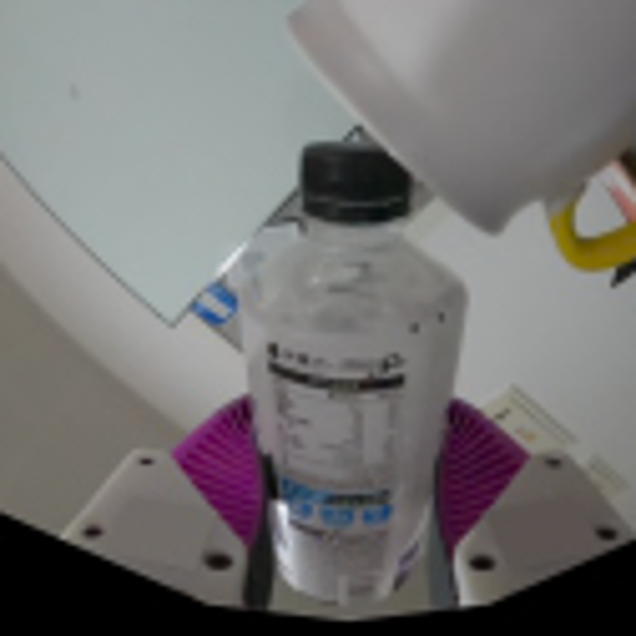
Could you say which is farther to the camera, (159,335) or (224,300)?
(159,335)

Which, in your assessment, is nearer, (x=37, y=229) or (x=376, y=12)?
(x=376, y=12)

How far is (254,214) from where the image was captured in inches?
34.47

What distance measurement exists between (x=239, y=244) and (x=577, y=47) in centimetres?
91.4

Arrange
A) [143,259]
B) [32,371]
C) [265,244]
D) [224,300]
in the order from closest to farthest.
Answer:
[143,259] → [265,244] → [224,300] → [32,371]

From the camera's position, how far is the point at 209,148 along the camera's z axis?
805mm

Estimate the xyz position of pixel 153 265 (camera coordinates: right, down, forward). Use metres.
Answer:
(-0.415, -0.119, 1.060)

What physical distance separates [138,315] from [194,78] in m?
1.148

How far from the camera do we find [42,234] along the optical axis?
1532 mm

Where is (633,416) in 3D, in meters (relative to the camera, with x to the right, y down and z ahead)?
(1.382, 0.536, 1.580)

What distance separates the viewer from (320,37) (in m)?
0.077

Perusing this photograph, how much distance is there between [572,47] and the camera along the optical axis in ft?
0.191

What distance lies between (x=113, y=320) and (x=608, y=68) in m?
1.884

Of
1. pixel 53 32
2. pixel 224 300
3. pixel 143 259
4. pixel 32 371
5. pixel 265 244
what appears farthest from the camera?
pixel 32 371

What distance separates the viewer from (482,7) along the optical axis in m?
0.057

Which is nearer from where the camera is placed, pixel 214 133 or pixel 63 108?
pixel 214 133

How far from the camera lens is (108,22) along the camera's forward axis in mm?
669

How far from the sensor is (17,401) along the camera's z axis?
156.7 centimetres

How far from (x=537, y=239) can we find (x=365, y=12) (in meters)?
1.315

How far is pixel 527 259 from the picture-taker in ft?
4.087

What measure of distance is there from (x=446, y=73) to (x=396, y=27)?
0.042 ft

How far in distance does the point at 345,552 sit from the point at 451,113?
128 millimetres

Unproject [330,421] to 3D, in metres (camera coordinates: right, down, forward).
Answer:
(0.003, 0.024, 0.100)
